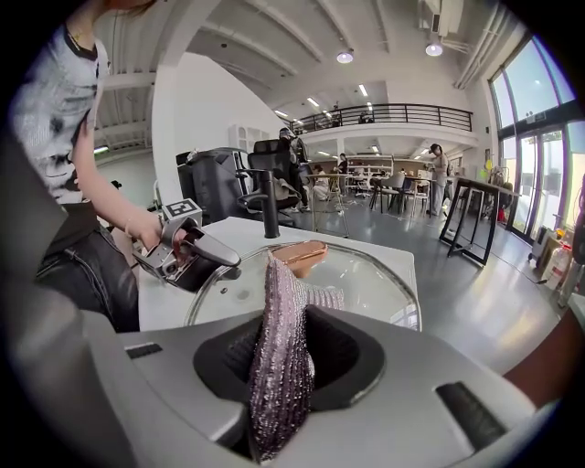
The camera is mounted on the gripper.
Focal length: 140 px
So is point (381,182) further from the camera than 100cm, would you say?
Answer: Yes.
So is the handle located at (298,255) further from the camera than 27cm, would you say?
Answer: No.
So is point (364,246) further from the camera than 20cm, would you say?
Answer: Yes.
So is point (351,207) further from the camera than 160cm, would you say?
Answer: Yes.
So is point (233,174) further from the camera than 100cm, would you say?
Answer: Yes.
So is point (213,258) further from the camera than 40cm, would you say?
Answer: No.
